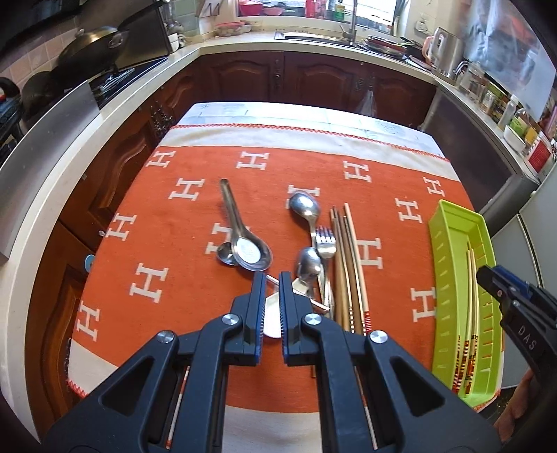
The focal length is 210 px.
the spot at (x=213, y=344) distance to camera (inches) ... 2.5
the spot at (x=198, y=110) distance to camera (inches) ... 18.3
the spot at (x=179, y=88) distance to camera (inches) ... 23.4
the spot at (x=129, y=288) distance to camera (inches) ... 8.4
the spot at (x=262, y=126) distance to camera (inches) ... 15.9
